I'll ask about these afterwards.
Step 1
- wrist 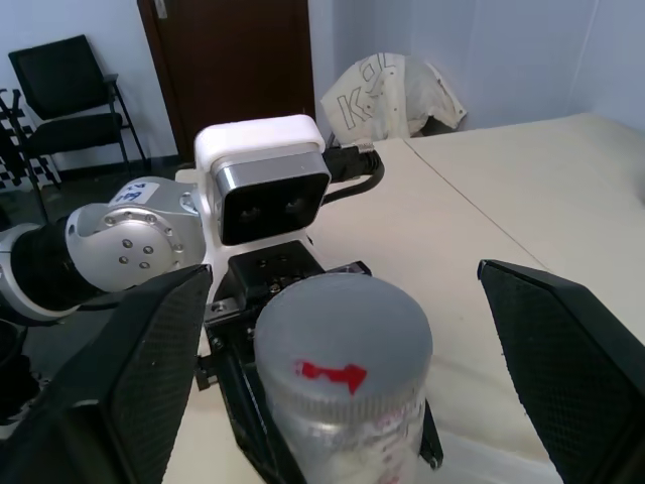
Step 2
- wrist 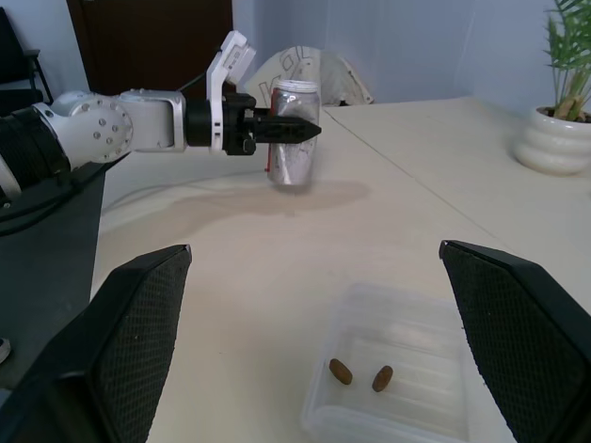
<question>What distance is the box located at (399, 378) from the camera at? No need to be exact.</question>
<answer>approximately 25 cm</answer>
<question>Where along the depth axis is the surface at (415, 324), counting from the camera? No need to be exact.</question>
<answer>approximately 29 cm</answer>
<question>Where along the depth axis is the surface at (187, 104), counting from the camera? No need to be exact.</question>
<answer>approximately 35 cm</answer>
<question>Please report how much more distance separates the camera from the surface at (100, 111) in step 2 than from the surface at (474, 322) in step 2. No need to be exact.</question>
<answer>approximately 21 cm</answer>
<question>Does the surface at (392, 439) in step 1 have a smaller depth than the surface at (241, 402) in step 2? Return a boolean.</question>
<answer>true</answer>
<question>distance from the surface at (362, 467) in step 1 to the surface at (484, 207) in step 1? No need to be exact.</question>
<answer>approximately 47 cm</answer>
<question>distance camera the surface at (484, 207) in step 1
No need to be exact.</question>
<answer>approximately 51 cm</answer>
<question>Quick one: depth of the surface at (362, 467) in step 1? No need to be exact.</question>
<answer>approximately 10 cm</answer>
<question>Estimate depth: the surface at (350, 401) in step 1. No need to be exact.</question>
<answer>approximately 9 cm</answer>
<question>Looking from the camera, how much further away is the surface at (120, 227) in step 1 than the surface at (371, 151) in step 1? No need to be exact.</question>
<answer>approximately 4 cm</answer>
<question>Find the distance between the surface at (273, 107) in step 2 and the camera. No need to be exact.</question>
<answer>approximately 39 cm</answer>
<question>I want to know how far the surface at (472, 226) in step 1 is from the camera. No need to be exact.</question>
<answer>approximately 48 cm</answer>
